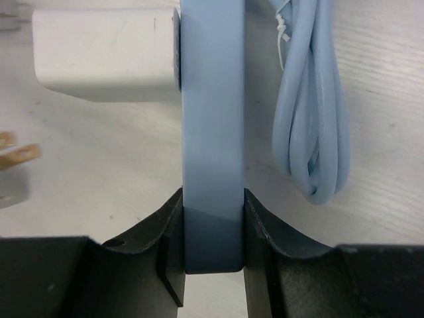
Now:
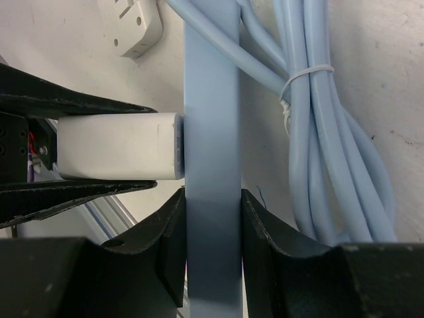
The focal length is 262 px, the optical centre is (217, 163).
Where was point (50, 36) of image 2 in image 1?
out of view
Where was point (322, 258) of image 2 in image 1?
on the gripper
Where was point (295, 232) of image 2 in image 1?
on the gripper
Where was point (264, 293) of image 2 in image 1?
on the gripper
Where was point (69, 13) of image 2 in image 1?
out of view
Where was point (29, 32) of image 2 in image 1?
out of view
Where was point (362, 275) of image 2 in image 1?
on the gripper
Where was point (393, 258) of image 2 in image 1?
on the gripper
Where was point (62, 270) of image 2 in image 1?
on the gripper
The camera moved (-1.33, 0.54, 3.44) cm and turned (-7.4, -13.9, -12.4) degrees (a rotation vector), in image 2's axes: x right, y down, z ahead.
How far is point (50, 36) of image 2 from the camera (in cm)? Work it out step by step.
In image 1: out of view, so can't triangulate
Depth by eye ≈ 31.5 cm
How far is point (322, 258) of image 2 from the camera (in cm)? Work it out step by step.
In image 1: it moves with the camera, so can't triangulate
Depth by eye ≈ 4.2 cm
